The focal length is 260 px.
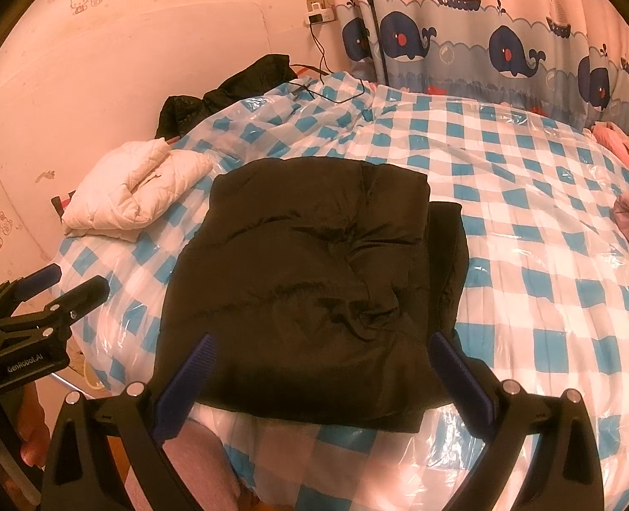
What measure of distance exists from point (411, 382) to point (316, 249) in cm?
12.7

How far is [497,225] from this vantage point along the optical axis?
0.375 meters

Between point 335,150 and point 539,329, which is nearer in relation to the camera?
point 539,329

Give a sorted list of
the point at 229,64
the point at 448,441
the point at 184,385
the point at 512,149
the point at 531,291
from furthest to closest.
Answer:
the point at 229,64
the point at 512,149
the point at 531,291
the point at 448,441
the point at 184,385

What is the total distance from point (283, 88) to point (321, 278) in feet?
2.401

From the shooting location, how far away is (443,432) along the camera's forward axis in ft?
0.574

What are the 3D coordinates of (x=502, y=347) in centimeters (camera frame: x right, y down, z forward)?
(21.5, 10.4, 22.6)

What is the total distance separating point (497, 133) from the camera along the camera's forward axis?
22.72 inches

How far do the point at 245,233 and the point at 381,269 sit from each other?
0.492 feet

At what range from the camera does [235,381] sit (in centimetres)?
16.7

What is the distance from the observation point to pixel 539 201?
0.381 meters

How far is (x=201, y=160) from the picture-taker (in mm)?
569

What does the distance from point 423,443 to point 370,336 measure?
0.430ft

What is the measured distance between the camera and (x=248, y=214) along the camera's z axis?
0.288m

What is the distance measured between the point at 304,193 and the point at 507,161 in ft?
1.964

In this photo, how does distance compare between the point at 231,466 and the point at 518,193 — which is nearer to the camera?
the point at 231,466

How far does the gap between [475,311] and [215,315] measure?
0.955ft

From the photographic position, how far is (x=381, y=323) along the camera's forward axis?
0.172 metres

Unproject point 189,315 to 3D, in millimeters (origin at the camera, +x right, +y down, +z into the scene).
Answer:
(-118, 56, 218)

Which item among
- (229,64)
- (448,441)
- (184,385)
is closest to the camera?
(184,385)

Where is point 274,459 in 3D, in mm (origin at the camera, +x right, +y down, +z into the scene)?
(-42, 208, 202)

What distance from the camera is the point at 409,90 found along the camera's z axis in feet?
2.927

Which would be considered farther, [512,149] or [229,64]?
[229,64]
